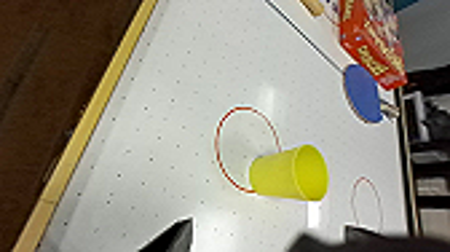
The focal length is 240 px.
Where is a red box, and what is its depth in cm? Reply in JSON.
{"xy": [368, 41], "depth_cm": 60.3}
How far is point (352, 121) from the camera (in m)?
0.575
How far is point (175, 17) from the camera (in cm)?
33.4
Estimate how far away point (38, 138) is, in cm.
83.4
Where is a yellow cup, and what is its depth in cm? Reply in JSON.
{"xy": [287, 172], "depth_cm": 28.7}
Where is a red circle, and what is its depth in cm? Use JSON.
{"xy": [239, 108], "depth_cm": 36.4}
